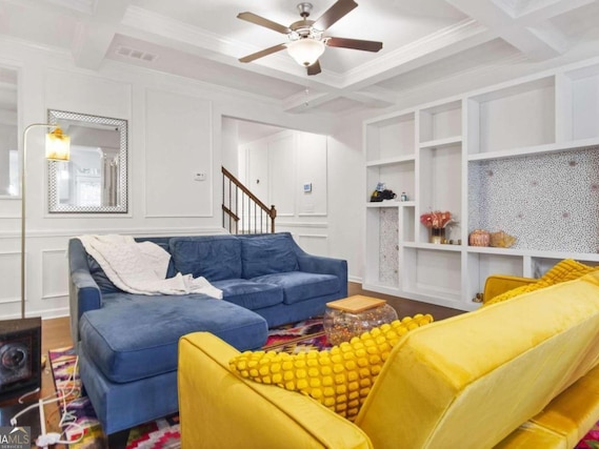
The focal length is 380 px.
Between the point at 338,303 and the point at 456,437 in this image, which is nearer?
the point at 456,437

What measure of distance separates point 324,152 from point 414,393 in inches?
229

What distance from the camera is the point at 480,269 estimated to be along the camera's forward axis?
13.9 ft

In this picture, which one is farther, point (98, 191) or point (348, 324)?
point (98, 191)

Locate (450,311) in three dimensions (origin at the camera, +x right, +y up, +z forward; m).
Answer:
(1.63, -0.95, 4.06)

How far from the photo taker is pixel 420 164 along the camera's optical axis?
14.7 feet

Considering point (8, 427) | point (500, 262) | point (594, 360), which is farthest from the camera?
point (500, 262)

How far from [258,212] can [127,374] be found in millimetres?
5880

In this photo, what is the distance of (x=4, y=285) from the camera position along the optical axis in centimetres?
350

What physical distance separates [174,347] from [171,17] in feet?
8.92

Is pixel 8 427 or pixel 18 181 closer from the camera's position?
pixel 8 427

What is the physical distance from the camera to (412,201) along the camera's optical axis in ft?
15.5

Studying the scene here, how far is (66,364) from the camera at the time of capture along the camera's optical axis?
8.41 ft

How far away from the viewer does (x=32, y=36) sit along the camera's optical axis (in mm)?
3423

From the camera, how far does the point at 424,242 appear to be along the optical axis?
4514 mm

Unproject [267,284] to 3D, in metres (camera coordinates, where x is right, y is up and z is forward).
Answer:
(-0.28, -0.52, 3.28)

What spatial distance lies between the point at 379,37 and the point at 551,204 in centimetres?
230

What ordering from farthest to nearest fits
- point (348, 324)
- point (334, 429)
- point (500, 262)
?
point (500, 262), point (348, 324), point (334, 429)

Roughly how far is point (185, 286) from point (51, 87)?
8.26ft

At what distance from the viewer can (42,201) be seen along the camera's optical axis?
3.67 m

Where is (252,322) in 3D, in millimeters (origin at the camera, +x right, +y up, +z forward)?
(-276, -569, 2186)

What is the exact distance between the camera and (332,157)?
6.11m

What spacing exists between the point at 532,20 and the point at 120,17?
3159 millimetres
